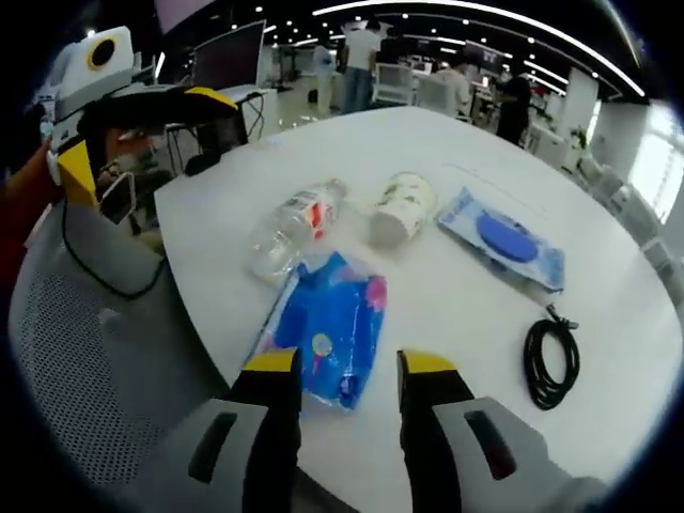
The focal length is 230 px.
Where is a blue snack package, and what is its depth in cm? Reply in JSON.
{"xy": [328, 312], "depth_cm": 18.9}
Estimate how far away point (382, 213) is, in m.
0.25
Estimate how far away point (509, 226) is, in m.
0.30
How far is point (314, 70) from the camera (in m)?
3.08
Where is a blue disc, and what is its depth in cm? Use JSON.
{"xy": [511, 243], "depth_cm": 26.1}
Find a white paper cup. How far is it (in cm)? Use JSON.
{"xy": [407, 205], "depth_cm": 24.6}
